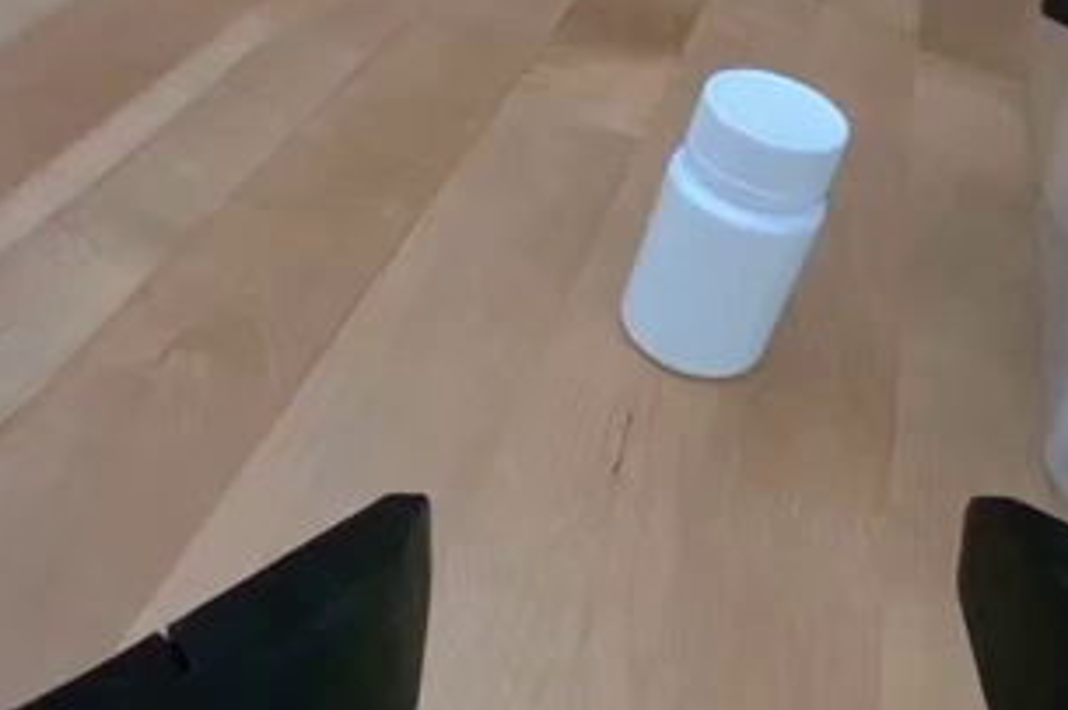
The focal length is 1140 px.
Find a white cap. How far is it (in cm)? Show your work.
Position in the image: (772, 131)
Opposite edges: (694, 116), (840, 164)
Span in pixels = sqrt((840 - 694)^2 + (164 - 116)^2) = 154 px
Physical span ≈ 3.5 cm
Depth = focal length * physical span / span in pixels = 1140 * 3.5 / 154 = 25.9 cm
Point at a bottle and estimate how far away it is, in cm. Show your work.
Position in the image: (740, 211)
Opposite edges: (685, 373), (783, 78)
Span in pixels = sqrt((783 - 685)^2 + (373 - 78)^2) = 311 px
Physical span ≈ 7.8 cm
Depth = focal length * physical span / span in pixels = 1140 * 7.8 / 311 = 28.6 cm
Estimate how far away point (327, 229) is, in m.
0.31
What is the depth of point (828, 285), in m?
0.34
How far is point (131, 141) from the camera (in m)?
0.32
